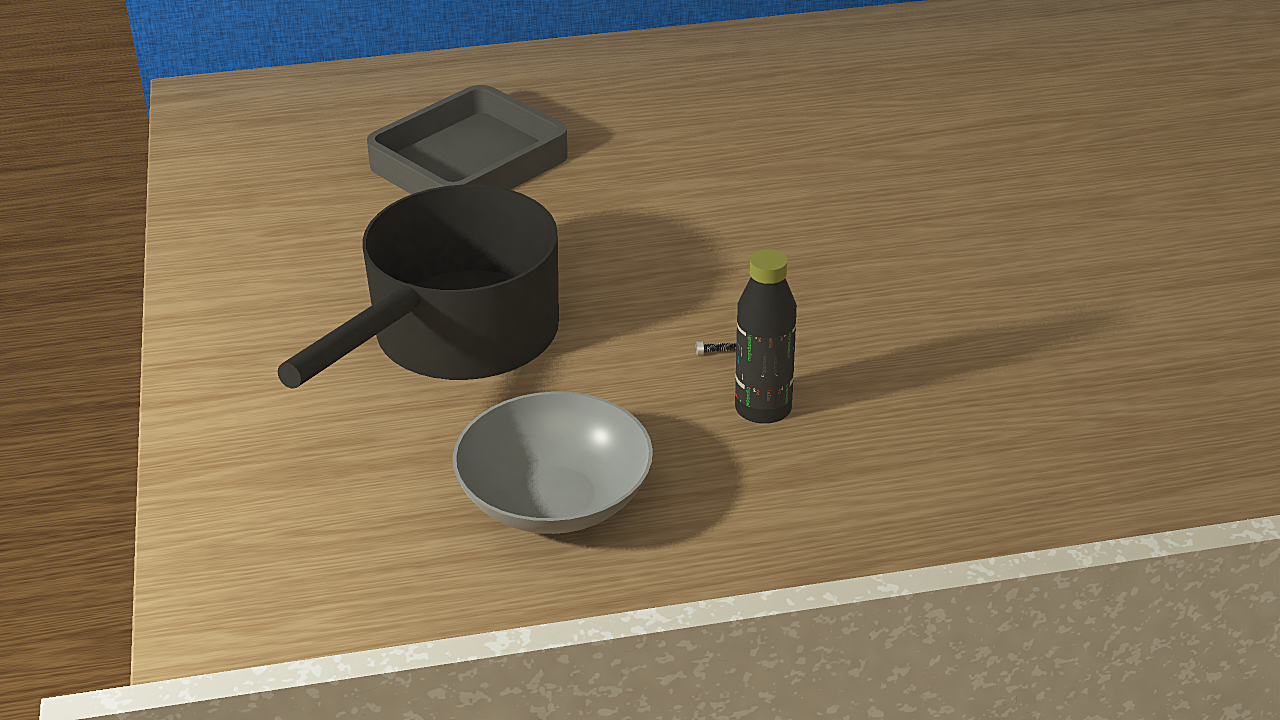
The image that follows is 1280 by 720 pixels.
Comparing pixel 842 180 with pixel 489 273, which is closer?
pixel 489 273

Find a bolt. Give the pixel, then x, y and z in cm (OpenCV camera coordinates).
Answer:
(713,347), at (6.5, -1.1, 161.4)

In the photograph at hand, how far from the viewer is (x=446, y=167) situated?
1.871 metres

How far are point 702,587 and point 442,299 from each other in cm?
34.4

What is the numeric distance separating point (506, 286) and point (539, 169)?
339 mm

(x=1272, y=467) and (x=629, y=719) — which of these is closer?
(x=629, y=719)

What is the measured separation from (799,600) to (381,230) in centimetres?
68.2

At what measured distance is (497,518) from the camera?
140.3cm

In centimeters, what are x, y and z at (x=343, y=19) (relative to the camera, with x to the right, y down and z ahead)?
(-32.8, -37.7, 203.6)

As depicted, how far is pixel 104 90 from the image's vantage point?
12.837ft

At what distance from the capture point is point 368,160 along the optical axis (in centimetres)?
189.0

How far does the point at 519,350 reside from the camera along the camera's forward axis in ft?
5.239

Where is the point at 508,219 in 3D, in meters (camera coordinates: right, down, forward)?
(-0.120, -0.128, 1.678)

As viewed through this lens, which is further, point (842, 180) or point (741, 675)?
point (842, 180)

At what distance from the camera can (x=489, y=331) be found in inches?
61.71

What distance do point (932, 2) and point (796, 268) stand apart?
1.914 feet

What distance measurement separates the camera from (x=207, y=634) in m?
1.355

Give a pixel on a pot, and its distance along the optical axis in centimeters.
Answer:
(451,257), 170.9 centimeters

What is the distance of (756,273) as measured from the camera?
57.70 inches
